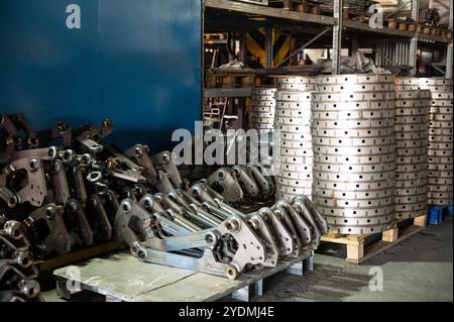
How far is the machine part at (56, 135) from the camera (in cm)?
460.2
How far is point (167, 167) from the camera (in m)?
5.211
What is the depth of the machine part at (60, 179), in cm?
415.2
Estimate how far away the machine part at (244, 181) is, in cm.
575.8
